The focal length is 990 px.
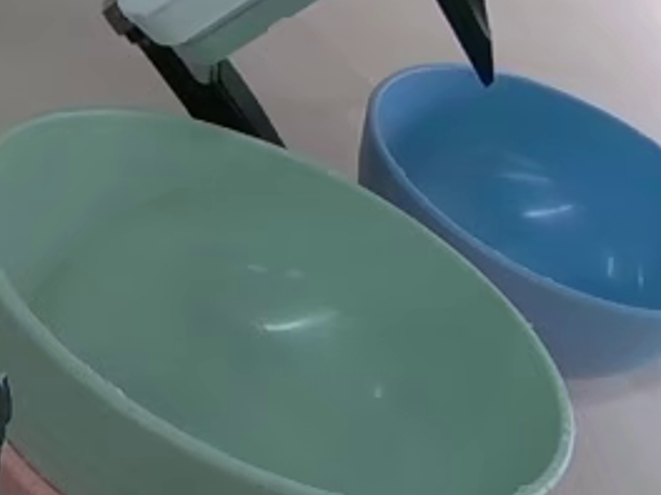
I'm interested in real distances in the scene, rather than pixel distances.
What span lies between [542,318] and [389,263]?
0.158ft

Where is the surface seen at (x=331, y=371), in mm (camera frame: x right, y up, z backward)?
(0, -33, -263)

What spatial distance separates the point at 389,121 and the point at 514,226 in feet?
0.231

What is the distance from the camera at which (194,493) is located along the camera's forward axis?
156 millimetres

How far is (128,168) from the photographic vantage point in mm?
237

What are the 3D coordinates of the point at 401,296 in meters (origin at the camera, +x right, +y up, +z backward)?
(0.018, -0.013, -0.258)

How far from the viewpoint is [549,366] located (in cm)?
22.5

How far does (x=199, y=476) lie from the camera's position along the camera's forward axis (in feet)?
0.505

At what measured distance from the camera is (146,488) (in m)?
0.159

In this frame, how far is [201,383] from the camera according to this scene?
26.0 centimetres

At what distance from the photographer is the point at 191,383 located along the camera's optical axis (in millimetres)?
258

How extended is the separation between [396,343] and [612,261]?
138 mm

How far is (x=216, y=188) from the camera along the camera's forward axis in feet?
0.828

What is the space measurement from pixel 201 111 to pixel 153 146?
48 millimetres

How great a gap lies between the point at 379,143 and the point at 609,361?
0.092 meters

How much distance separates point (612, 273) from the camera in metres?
0.362

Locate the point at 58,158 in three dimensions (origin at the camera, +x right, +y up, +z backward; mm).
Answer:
(-61, 20, -217)
